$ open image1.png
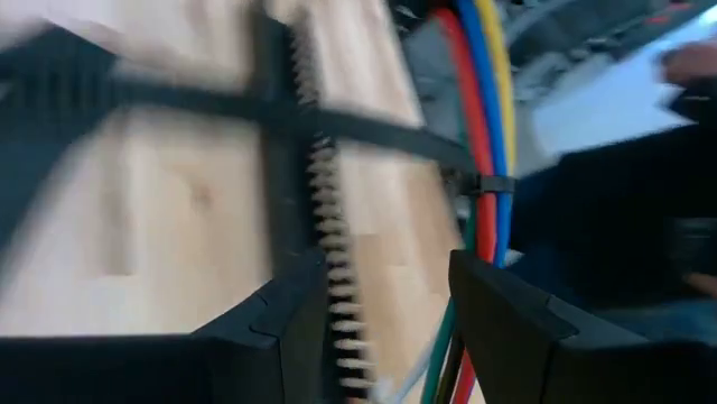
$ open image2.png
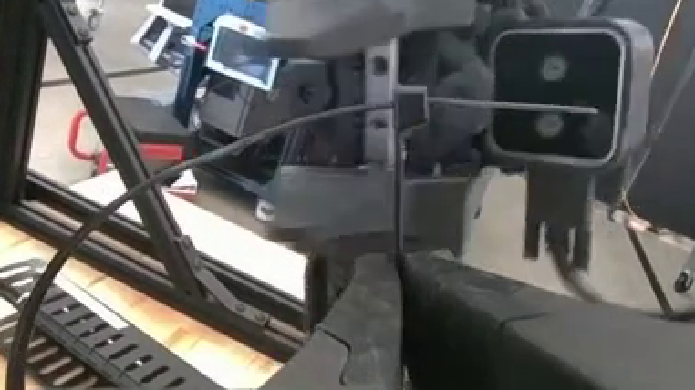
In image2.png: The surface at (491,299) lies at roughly 7.0 centimetres from the camera.
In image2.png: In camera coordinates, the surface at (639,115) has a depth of 19.6 centimetres.
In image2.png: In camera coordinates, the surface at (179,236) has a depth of 51.2 centimetres.
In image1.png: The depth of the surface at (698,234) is 56.7 centimetres.
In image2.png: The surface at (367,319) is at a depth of 7.6 centimetres.
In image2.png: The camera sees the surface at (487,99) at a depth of 20.1 centimetres.
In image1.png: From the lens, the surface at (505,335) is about 7.4 centimetres away.
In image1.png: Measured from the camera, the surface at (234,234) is 28.6 centimetres away.
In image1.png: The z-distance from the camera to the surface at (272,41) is 38.4 centimetres.
